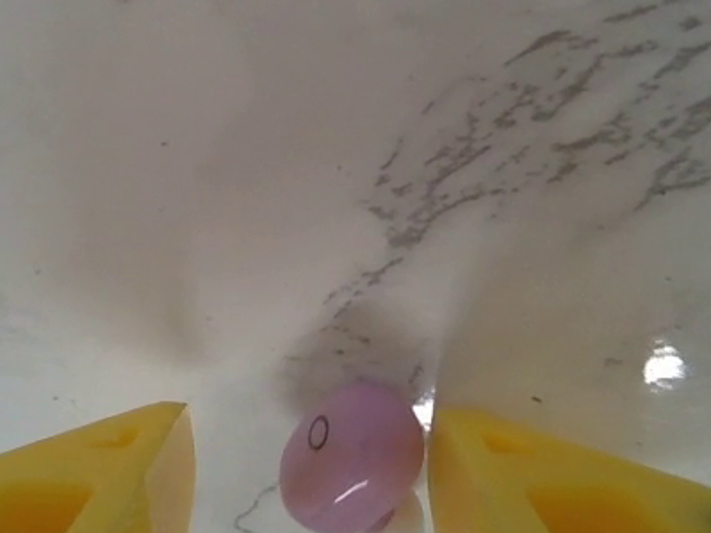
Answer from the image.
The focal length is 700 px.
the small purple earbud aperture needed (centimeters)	1.7
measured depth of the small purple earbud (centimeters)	8.6
